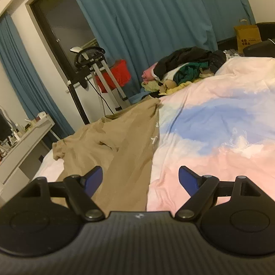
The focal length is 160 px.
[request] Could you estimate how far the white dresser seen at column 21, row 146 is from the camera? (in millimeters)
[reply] Roughly 1247 millimeters from the viewpoint.
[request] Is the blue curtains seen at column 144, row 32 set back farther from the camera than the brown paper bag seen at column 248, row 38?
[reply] Yes.
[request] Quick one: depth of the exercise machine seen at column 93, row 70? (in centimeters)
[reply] I'd estimate 115.2 centimeters.
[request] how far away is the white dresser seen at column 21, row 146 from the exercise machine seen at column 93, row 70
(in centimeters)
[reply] Approximately 101.5 centimeters.
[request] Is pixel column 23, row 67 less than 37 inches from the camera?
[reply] No.
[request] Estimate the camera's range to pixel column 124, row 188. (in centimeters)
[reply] The depth is 35.0 centimeters.
